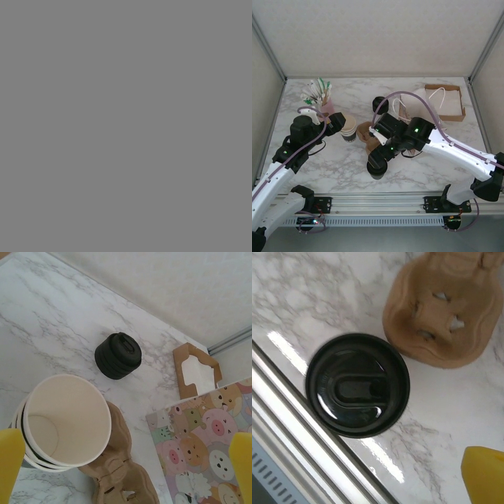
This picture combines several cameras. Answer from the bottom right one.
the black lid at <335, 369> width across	8.5 cm
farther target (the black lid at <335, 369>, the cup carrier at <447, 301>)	The cup carrier
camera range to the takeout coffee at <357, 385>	18.9 cm
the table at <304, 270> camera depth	31.5 cm
